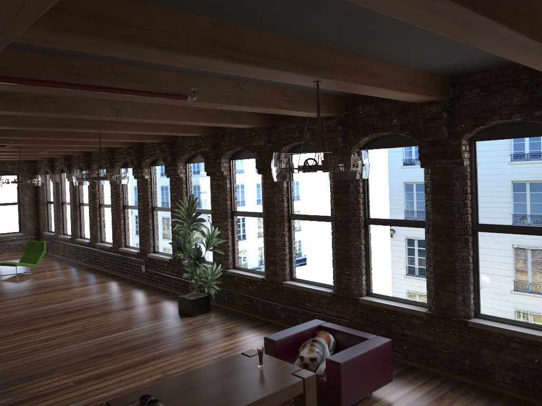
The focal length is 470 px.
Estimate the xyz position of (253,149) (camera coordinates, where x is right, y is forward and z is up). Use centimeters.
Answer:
(-28, 768, 53)

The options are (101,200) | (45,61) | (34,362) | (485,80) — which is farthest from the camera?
(101,200)

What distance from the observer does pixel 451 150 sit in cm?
520

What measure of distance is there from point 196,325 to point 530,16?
6375 millimetres

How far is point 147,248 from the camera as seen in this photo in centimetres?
1064

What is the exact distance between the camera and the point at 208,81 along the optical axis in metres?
4.78

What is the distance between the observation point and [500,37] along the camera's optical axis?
9.01ft

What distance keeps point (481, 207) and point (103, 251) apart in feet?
32.5

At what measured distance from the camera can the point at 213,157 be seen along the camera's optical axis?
841 cm

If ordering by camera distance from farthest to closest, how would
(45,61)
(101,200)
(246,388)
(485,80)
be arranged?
(101,200), (485,80), (246,388), (45,61)

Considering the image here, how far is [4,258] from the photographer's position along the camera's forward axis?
15.0 m

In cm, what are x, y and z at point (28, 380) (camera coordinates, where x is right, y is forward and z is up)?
(-291, 563, -239)

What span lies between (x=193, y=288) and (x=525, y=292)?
6091 millimetres

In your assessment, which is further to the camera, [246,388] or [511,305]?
[511,305]

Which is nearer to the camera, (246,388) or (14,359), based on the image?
(246,388)

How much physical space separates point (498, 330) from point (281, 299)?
3.33 m

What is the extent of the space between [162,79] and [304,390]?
3.13 m

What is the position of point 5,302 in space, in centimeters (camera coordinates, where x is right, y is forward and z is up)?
(-531, 938, -243)

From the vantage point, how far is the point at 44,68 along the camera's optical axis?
12.2ft

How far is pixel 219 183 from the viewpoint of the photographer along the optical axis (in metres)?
8.48

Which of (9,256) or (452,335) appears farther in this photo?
(9,256)

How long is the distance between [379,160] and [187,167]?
461 cm

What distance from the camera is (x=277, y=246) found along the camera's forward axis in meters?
7.41
